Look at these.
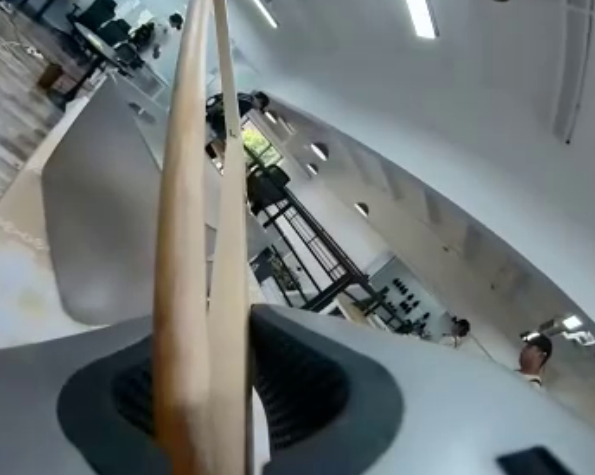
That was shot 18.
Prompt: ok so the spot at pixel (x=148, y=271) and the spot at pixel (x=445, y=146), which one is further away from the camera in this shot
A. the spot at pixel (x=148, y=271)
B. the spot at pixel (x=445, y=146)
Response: B

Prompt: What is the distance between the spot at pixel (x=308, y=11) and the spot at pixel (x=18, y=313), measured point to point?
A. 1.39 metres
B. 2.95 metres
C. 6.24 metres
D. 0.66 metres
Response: C

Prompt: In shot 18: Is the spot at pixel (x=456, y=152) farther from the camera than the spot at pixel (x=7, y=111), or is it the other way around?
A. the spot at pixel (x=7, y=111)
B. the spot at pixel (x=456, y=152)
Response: B

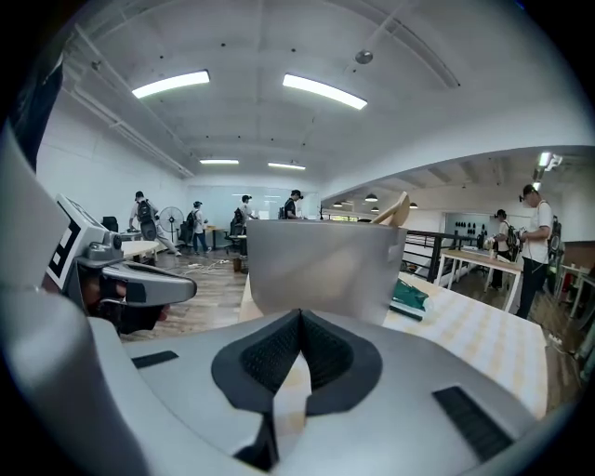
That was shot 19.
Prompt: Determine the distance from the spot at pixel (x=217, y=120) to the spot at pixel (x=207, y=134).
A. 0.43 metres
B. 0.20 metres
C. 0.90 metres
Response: C

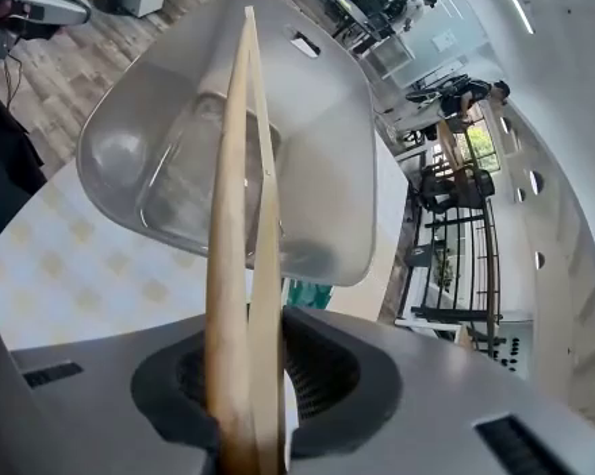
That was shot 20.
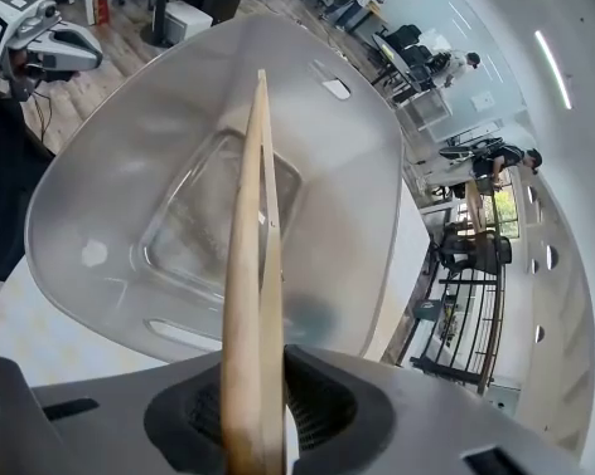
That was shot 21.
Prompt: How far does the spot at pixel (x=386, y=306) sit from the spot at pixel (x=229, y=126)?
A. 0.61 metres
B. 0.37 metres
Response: A

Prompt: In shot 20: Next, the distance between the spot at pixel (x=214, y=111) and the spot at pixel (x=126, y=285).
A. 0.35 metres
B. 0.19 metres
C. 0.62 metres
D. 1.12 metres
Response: A

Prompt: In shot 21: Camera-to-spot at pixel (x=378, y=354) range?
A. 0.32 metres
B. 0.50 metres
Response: B

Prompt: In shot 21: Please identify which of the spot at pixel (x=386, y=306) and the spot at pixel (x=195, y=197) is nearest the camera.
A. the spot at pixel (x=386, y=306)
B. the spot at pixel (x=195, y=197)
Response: B

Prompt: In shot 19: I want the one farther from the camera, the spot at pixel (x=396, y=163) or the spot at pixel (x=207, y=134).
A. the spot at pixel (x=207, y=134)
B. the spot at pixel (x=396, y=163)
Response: A

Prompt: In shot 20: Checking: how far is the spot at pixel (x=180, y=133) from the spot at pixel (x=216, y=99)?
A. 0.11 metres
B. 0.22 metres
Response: A

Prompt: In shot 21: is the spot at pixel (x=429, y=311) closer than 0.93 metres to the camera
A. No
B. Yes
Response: A

